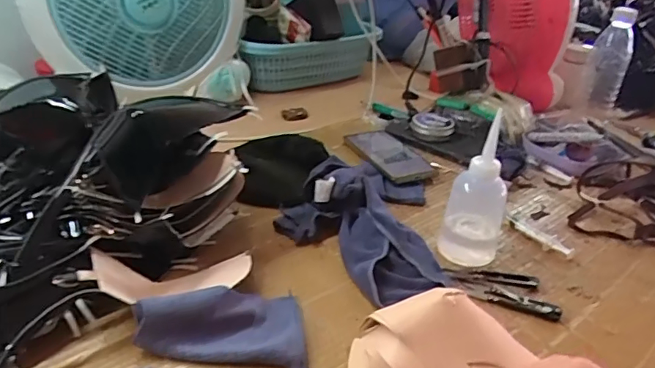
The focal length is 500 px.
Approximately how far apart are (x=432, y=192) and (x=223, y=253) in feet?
1.045

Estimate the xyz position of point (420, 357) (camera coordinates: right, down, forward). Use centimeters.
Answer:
(6.2, 11.4, 33.3)

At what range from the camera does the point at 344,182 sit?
59.7 cm

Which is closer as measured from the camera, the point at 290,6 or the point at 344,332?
the point at 344,332

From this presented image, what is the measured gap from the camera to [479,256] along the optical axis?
1.850 feet

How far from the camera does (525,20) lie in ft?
3.135

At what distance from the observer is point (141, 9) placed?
2.527ft

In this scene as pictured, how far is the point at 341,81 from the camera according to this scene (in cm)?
109.7

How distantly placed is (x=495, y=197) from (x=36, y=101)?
0.488 m

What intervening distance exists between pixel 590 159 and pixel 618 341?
37.1cm

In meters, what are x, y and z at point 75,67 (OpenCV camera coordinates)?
(-0.401, -0.185, 0.801)

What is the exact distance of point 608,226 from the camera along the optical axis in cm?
64.0

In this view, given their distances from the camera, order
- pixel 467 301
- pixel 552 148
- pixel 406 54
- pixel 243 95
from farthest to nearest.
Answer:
pixel 406 54
pixel 243 95
pixel 552 148
pixel 467 301

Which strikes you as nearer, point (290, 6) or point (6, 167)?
point (6, 167)

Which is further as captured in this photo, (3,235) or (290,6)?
(290,6)

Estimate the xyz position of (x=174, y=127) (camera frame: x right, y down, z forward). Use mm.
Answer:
(-148, -55, 488)

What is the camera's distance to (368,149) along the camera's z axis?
781 mm

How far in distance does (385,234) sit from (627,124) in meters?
0.727

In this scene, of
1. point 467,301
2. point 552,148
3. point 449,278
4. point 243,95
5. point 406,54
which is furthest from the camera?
point 406,54

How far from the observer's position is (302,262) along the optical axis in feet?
1.801

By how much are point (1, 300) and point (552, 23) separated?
962mm

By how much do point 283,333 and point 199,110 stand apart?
0.239 m

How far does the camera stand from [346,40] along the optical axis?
1.034 metres
